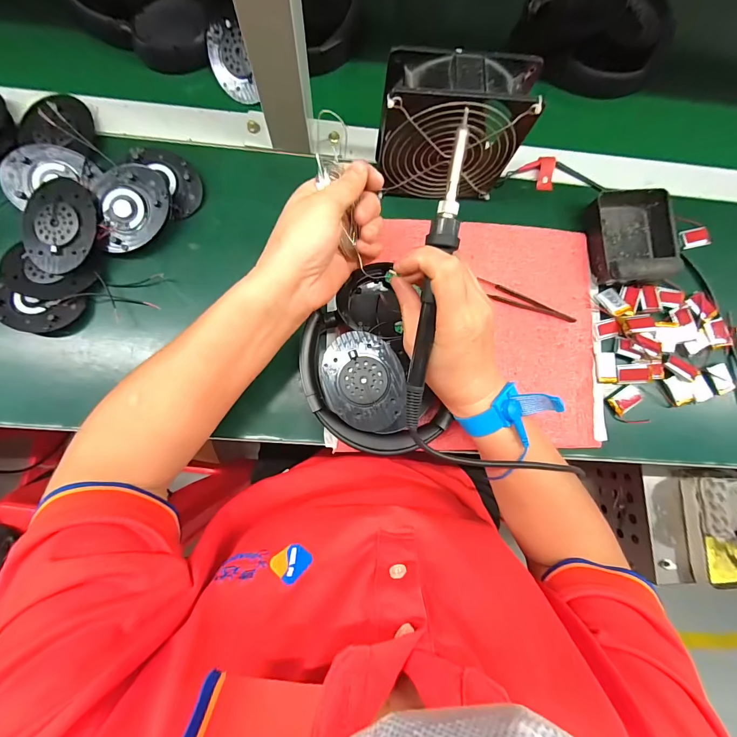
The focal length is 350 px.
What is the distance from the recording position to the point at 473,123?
0.945 feet

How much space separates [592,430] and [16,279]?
566 millimetres

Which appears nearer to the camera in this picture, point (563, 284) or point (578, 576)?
point (578, 576)

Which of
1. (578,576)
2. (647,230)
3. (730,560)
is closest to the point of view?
(578,576)

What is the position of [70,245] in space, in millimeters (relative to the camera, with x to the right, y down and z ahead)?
(-272, -113, 324)

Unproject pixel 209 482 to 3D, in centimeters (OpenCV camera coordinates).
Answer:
(-36.2, 25.9, 80.9)

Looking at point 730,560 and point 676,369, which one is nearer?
point 676,369

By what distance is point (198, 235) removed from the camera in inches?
14.02

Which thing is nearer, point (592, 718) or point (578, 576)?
point (592, 718)

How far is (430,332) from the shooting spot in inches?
9.93

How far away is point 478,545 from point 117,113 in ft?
1.721

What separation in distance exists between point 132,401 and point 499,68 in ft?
1.210

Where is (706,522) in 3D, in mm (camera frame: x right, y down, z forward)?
(477, 217, 501)

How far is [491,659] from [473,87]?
0.376 metres

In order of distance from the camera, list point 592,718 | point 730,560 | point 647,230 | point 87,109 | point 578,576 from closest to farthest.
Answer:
point 592,718 < point 578,576 < point 87,109 < point 647,230 < point 730,560

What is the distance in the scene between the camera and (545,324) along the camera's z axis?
0.366m

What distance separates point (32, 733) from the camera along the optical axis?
0.143 metres

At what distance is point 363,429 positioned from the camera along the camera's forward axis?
1.010 feet

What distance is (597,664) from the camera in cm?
21.0

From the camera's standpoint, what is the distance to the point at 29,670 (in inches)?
6.32

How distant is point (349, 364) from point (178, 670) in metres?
0.217

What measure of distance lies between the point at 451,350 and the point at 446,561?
0.151 m

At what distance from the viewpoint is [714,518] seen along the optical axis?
492 mm
